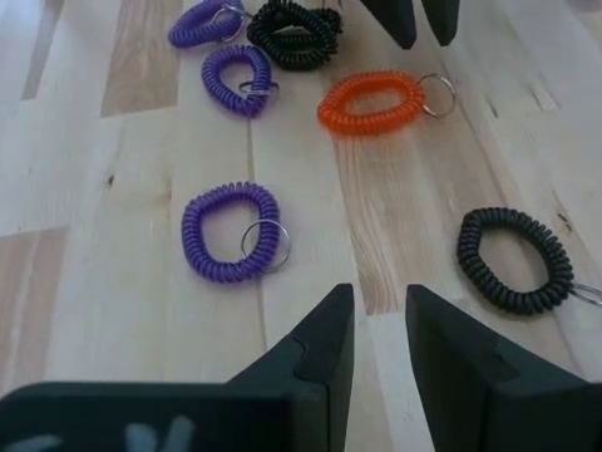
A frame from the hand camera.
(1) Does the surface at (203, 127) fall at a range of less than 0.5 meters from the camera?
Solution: yes
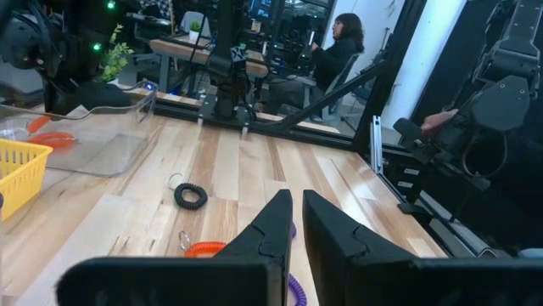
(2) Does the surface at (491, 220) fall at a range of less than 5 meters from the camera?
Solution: yes
